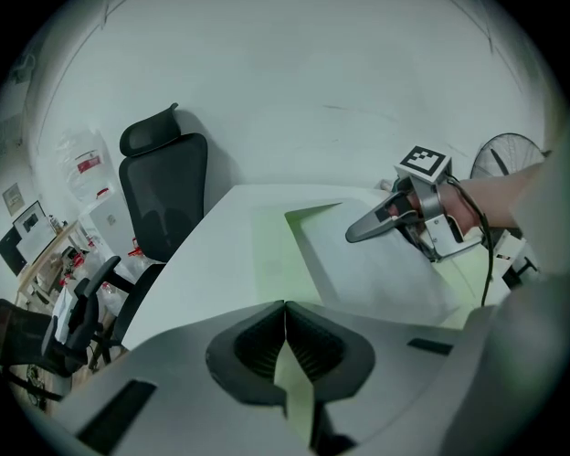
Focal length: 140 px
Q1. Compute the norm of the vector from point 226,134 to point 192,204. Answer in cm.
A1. around 32.3 centimetres

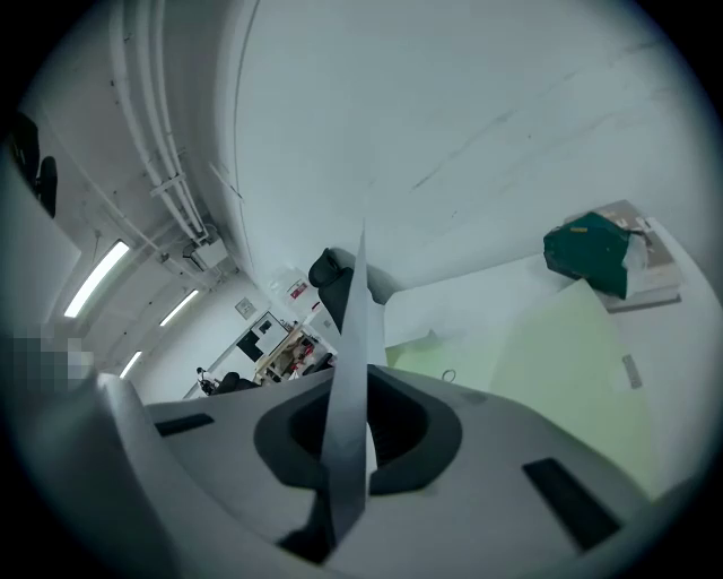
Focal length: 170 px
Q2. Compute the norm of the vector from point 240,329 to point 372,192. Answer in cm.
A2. around 651.3 centimetres

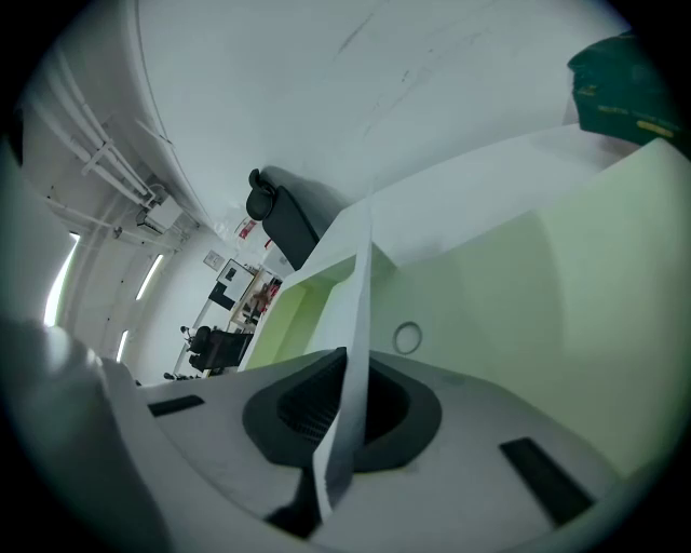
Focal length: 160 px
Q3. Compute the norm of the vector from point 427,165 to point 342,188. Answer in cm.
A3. around 30.5 centimetres

